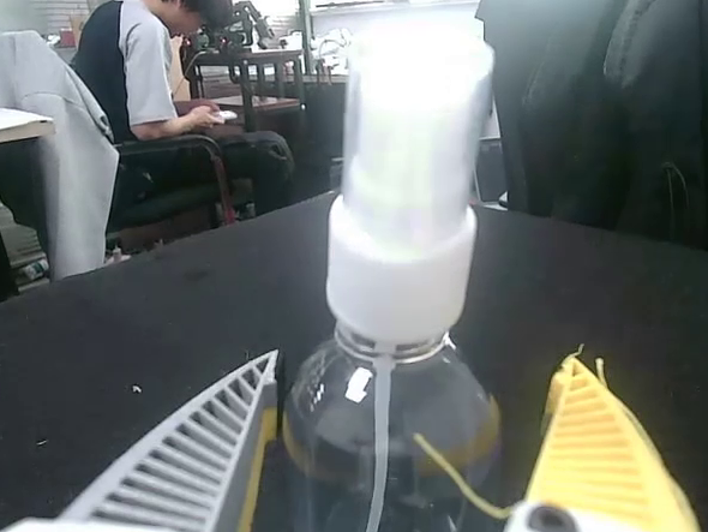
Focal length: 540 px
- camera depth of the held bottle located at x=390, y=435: 10.1 centimeters
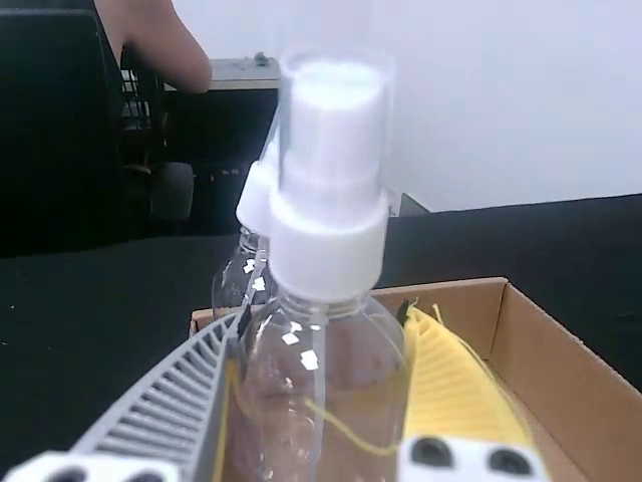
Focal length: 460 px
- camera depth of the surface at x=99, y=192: 55.6 centimeters
